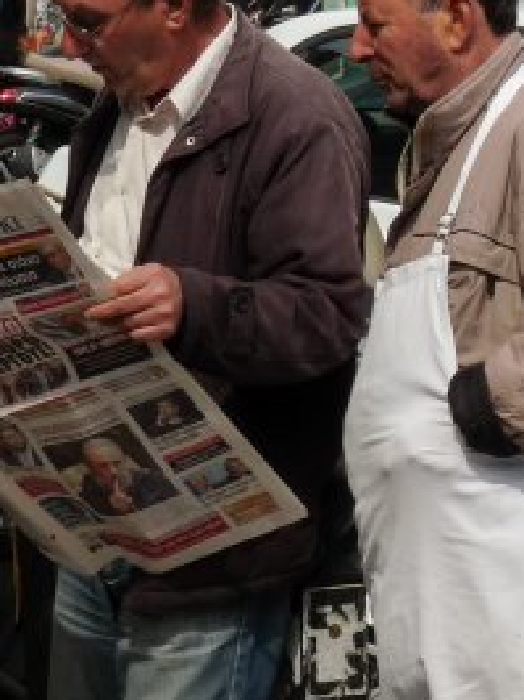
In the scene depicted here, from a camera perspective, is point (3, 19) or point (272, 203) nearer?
point (272, 203)

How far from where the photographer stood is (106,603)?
22.0 feet

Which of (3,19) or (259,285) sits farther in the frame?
(3,19)

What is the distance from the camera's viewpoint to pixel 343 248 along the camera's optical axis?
6.37 meters

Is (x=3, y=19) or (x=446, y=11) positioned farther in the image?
(x=3, y=19)

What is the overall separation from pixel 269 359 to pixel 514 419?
52cm

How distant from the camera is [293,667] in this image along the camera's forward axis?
6.57 meters

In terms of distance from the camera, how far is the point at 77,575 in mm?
6735

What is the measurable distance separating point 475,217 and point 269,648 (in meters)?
0.81

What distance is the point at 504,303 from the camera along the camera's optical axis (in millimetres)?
6031

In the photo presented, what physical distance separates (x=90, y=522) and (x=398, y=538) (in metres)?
0.56

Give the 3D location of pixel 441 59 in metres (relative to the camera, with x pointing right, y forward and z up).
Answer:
(0.23, 6.08, 0.38)

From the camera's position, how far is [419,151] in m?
6.21

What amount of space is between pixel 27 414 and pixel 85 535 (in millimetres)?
347

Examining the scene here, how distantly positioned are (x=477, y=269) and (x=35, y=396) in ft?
2.01

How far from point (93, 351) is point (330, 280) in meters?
0.39

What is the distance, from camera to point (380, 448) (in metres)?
6.07

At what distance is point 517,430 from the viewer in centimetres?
582

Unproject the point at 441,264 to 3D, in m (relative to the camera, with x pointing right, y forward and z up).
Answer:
(0.23, 6.04, 0.11)

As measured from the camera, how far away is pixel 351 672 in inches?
260

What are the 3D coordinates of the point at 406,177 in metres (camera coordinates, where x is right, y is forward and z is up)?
(0.20, 6.33, 0.23)
